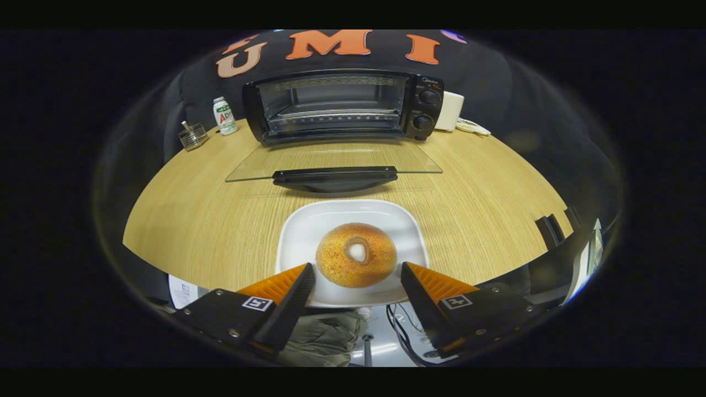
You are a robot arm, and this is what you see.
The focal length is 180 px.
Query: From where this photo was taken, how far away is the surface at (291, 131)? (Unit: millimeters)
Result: 331 millimeters
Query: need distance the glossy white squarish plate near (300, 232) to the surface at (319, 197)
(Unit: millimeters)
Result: 74 millimeters
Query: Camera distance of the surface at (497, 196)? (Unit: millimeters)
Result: 263 millimeters
